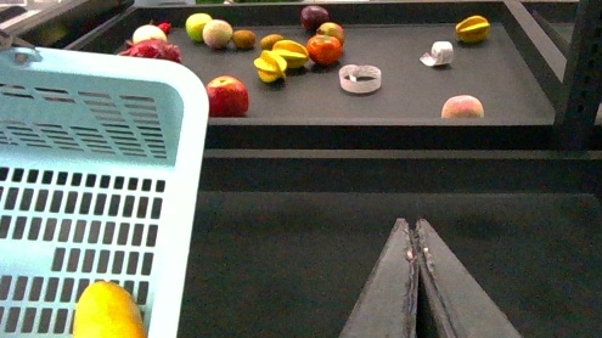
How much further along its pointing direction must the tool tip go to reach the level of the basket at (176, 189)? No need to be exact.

7 in

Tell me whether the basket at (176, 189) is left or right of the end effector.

Left

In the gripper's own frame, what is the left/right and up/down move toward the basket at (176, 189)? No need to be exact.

5 in left / 5 in down

